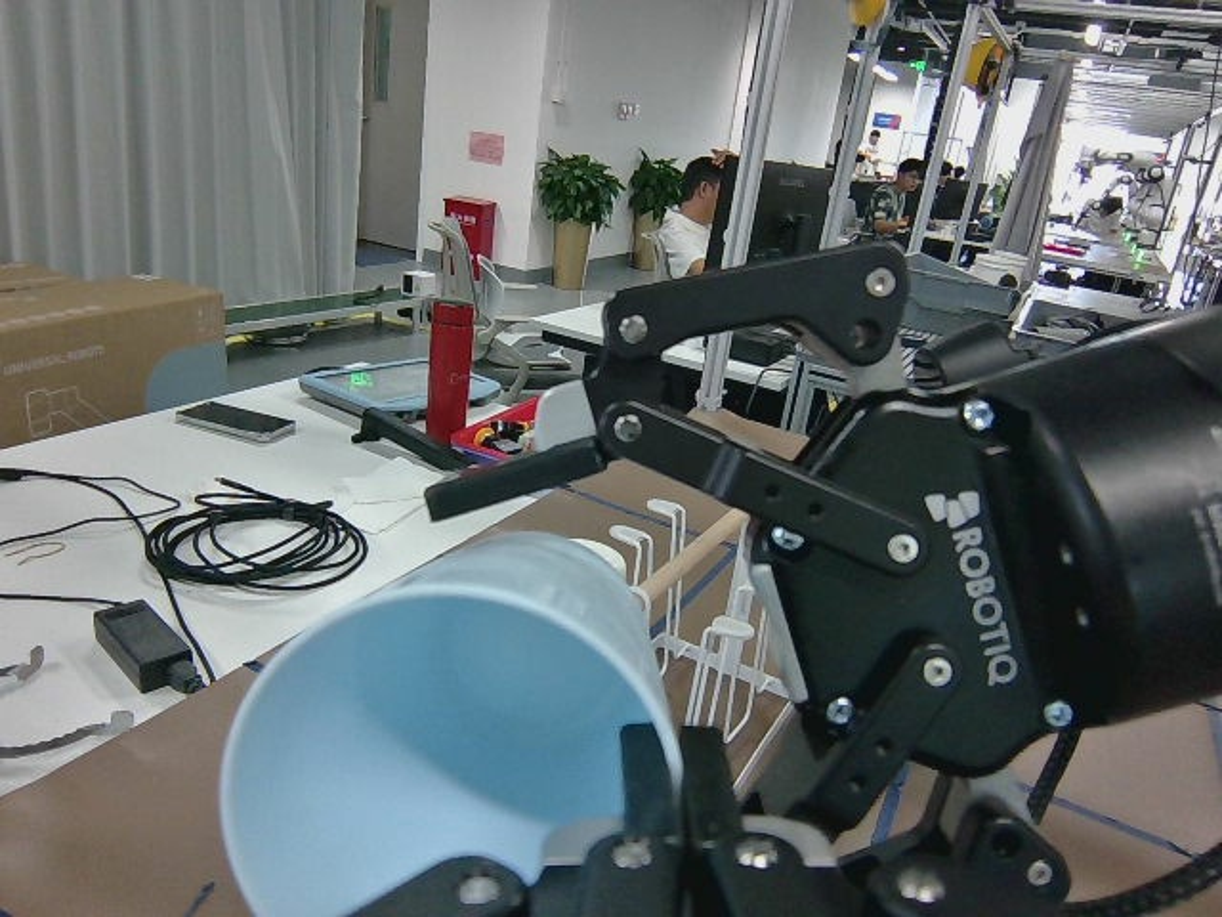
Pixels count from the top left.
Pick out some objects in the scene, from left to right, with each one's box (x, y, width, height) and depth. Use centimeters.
black power adapter: [94, 600, 108, 93], 78.6 cm
black coiled cable: [145, 478, 224, 114], 102.2 cm
smartphone: [176, 401, 120, 42], 132.9 cm
blue tablet device: [298, 357, 202, 58], 151.8 cm
red cylinder: [426, 302, 49, 143], 132.1 cm
red box: [451, 397, 87, 65], 132.7 cm

